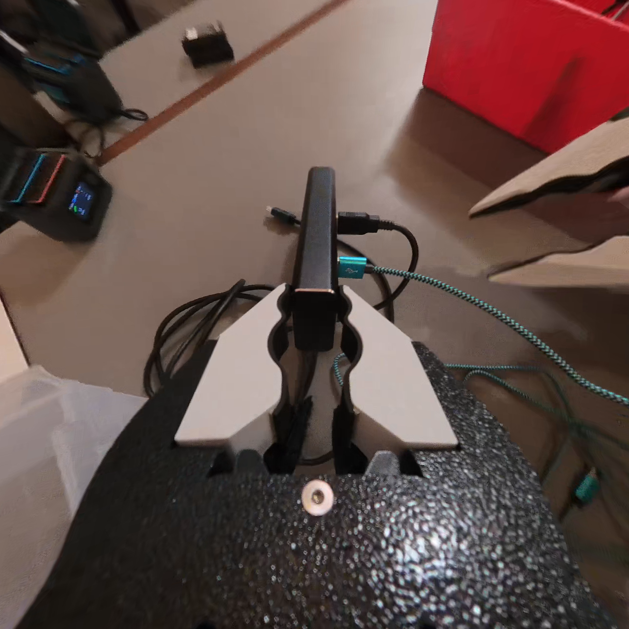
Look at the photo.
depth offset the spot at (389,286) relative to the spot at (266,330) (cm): 14.5
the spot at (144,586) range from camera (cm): 4.0
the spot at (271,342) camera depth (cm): 9.4
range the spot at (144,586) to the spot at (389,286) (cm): 23.6
